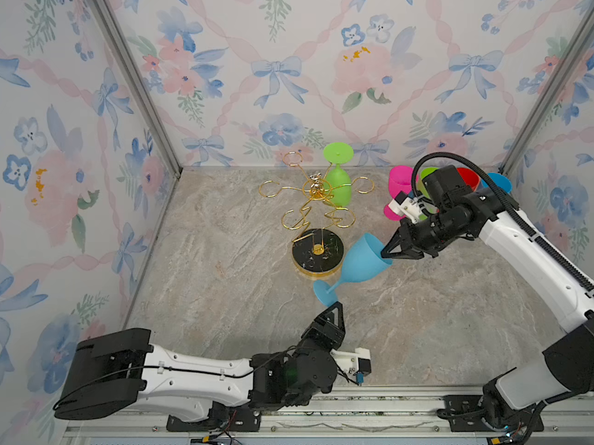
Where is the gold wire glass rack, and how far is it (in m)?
(317, 249), 0.999 m
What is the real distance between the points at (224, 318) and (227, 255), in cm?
19.1
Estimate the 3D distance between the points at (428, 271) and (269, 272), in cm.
45.4
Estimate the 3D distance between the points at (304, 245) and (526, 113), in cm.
81.3
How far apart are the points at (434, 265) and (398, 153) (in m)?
0.429
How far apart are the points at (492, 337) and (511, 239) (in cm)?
48.0
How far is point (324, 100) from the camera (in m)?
1.067
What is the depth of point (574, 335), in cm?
43.2
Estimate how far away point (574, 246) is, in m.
0.940
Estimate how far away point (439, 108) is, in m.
1.079
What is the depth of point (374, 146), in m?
1.205
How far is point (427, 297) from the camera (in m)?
0.937
